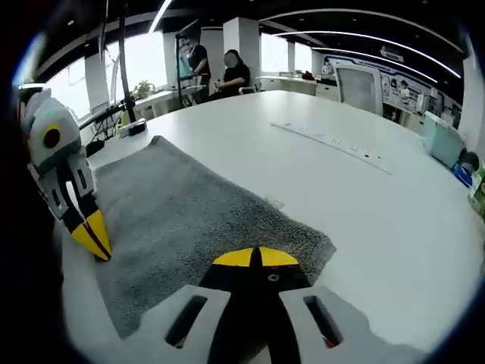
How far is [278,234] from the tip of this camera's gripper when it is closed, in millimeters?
14

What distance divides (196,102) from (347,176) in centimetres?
223.7

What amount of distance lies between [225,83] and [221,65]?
2742mm

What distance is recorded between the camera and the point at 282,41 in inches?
156.68

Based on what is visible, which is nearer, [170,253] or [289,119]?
[170,253]

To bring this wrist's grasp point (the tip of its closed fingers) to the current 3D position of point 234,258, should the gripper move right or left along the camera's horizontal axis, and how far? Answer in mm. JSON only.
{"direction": "left", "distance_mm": 22}

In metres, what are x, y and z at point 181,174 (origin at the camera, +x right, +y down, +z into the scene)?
(-0.097, -0.002, 0.203)

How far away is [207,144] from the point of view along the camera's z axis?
295mm

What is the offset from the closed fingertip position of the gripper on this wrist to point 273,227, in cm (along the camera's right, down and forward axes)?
(0.7, -1.0, 0.8)

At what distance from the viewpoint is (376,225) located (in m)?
0.132

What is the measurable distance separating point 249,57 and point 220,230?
4496mm

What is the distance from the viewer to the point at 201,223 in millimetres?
139

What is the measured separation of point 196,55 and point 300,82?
1893mm

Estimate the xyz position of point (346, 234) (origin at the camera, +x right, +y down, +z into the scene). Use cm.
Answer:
(9.4, 5.7, 13.1)

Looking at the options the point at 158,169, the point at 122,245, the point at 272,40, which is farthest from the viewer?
the point at 272,40

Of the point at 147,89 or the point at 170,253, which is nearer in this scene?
the point at 170,253

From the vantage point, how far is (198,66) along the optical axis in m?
1.916

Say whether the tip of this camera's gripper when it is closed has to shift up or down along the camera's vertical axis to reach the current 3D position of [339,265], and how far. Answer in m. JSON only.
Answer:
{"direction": "down", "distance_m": 0.022}

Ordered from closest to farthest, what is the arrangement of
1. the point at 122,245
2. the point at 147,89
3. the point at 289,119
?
the point at 122,245, the point at 289,119, the point at 147,89

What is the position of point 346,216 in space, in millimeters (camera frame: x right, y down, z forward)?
(102, 44, 148)

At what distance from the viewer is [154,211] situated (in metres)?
0.151

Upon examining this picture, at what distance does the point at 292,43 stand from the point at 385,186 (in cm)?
639.0

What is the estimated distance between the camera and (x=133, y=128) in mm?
399

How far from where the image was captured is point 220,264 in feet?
0.256

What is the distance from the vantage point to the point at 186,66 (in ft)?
4.395

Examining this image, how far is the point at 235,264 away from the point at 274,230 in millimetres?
61

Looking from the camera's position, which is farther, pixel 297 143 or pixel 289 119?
pixel 289 119
